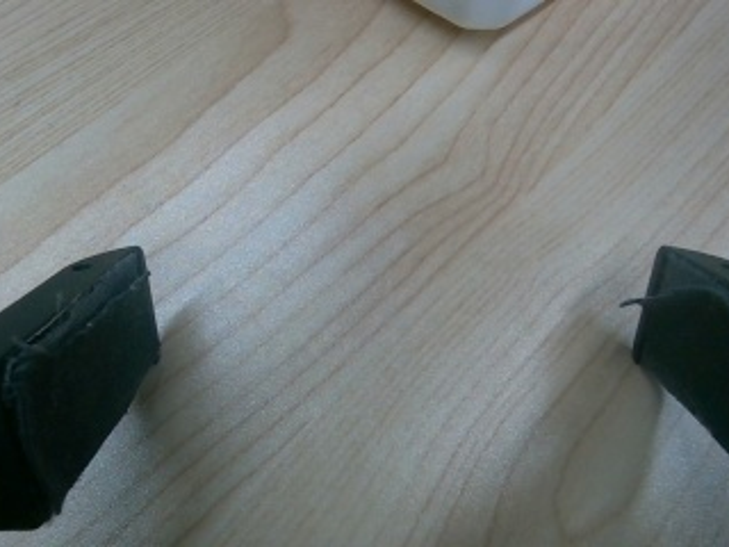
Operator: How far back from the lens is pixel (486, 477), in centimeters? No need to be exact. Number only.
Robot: 9
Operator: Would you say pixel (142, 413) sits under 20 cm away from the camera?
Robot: Yes
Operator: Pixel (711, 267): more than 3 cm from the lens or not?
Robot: Yes
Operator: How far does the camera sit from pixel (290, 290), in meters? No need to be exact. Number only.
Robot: 0.10
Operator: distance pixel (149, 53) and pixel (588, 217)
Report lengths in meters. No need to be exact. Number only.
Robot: 0.11
